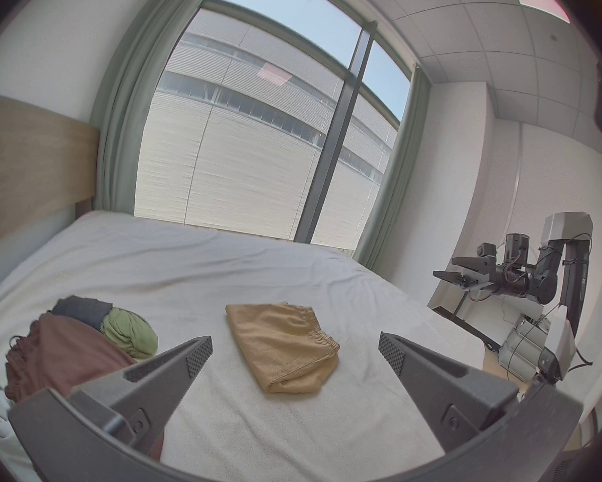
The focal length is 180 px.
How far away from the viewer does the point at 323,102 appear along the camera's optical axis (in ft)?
4.457

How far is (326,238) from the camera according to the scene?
1.778 m

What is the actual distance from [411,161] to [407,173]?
0.546 ft

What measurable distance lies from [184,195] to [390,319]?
1.392m

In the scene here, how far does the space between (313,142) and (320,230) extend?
0.802 meters

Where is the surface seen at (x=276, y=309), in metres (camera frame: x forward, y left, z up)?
(0.494, 0.070, -0.198)

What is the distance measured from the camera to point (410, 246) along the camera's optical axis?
1889 mm

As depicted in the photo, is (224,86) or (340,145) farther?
(340,145)

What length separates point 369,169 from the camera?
5.806ft

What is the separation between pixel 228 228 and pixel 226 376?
117.6cm

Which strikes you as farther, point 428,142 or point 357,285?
point 428,142

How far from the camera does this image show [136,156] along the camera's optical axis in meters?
0.737

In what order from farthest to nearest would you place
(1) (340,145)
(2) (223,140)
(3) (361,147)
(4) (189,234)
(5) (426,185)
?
1. (5) (426,185)
2. (3) (361,147)
3. (1) (340,145)
4. (2) (223,140)
5. (4) (189,234)

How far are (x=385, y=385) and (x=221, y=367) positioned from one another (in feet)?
1.339

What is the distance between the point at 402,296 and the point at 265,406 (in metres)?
1.076

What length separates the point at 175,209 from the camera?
1.052 metres

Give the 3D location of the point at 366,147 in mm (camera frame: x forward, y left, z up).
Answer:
(1665, -670, 949)

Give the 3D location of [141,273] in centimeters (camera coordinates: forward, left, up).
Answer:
(43.8, 50.3, -9.7)

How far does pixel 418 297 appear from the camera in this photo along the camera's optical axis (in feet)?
5.730

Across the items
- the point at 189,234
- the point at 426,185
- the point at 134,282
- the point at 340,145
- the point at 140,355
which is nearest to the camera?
the point at 140,355

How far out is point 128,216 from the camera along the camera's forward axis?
78.4 cm

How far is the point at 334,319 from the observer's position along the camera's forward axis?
0.600 meters

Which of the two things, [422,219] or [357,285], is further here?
[422,219]
